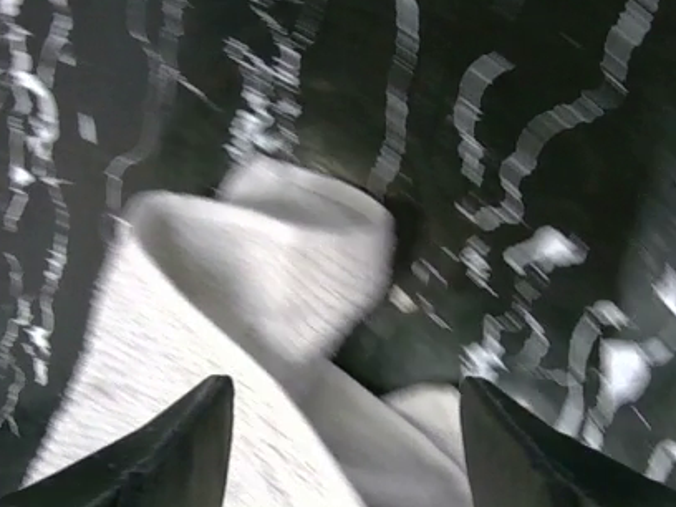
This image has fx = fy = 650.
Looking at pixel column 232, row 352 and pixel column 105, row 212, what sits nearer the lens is pixel column 232, row 352.
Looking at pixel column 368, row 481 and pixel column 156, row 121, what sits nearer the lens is pixel column 368, row 481.
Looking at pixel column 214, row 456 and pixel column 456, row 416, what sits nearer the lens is pixel column 214, row 456.
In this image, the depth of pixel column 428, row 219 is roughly 23.0 cm.
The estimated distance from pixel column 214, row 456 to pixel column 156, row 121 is 16.4 cm.
